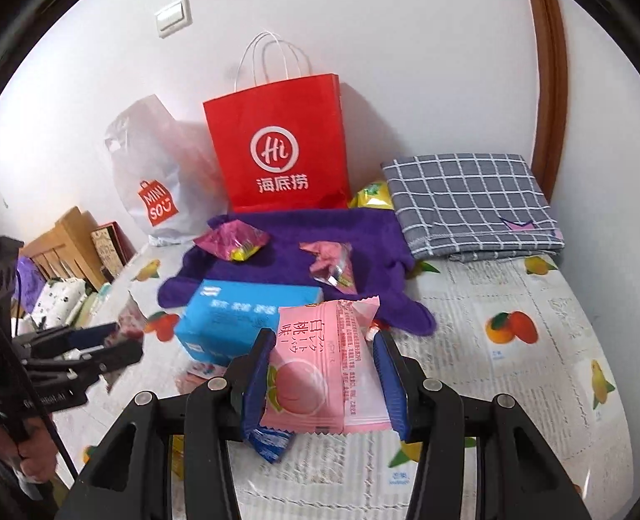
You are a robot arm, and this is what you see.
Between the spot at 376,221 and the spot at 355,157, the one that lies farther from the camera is the spot at 355,157.
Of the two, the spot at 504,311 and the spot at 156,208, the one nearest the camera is the spot at 504,311.
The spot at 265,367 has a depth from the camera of four inches.
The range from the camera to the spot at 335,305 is five inches.
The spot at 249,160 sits seventeen inches from the camera.
